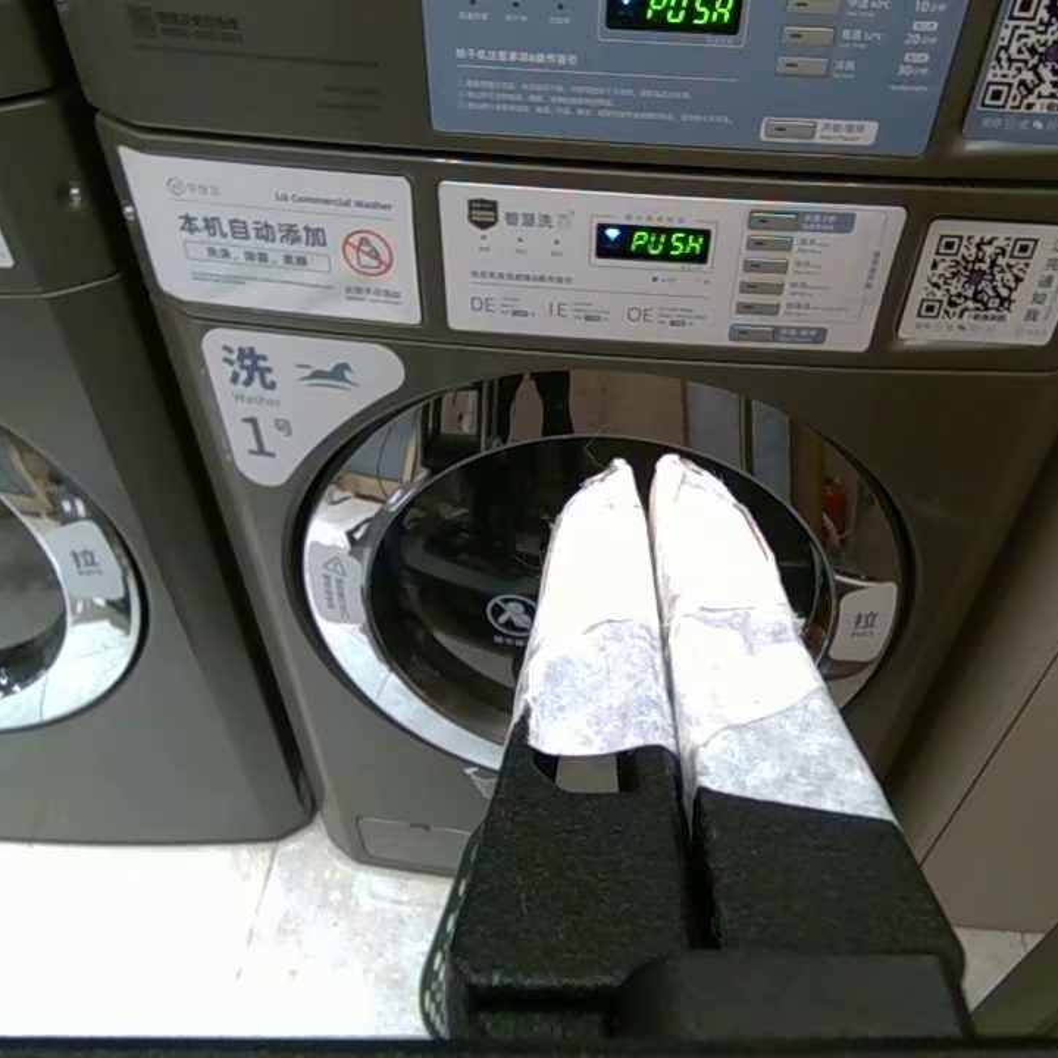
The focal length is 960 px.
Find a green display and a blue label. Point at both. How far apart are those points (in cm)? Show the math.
Green display: pixel (625, 240), depth ≈ 58.6 cm
Blue label: pixel (820, 83), depth ≈ 51.3 cm
Difference across the image ≈ 11.9 cm
Depth difference = 58.6 - 51.3 = 7.3 cm
Total distance = sqrt(difference across the image^2 + depth difference^2) = sqrt(11.9^2 + 7.3^2) = 14.0 cm
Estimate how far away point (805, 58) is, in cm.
50.4
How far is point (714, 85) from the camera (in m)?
0.52
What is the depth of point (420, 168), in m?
0.56
